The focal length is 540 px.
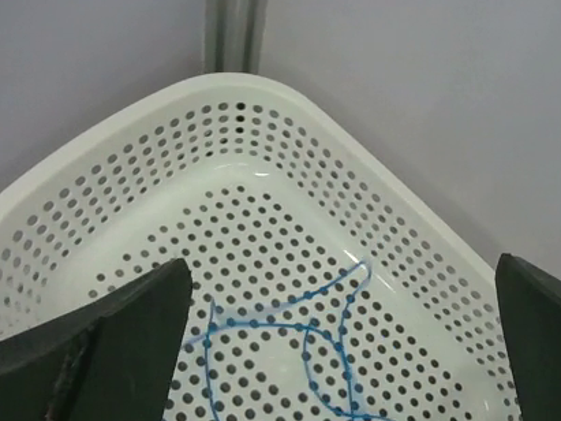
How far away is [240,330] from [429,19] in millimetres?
234

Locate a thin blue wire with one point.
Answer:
(315, 383)

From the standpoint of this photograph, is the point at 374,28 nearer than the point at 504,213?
Yes

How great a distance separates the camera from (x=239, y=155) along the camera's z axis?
1.377 feet

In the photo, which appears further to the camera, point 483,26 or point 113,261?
point 113,261

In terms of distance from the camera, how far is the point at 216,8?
14.37 inches

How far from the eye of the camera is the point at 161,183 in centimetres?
40.1

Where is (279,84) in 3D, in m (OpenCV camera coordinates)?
(0.000, -0.086, 0.368)

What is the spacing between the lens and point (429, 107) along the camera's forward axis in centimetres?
32.4

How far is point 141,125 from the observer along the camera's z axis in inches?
13.73

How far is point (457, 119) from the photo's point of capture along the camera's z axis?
12.37 inches

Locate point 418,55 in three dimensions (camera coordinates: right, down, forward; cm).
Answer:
(8.0, -9.0, 30.3)

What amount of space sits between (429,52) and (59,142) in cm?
23.6

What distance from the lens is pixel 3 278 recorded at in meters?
0.310

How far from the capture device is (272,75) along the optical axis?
423mm

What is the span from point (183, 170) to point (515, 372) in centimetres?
31.5

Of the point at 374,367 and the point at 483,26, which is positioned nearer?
the point at 483,26

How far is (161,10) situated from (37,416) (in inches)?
11.73
